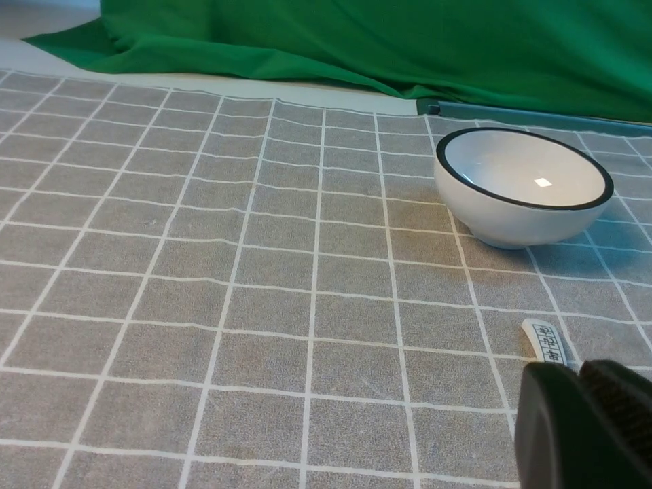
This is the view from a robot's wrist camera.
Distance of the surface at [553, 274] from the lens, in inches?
About 15.9 inches

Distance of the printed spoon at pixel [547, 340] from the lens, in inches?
About 13.2 inches

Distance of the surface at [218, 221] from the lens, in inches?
About 16.5 inches

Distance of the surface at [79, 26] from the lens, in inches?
About 26.4 inches

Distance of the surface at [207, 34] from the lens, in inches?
About 24.6 inches

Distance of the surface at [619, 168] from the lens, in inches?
About 21.5 inches

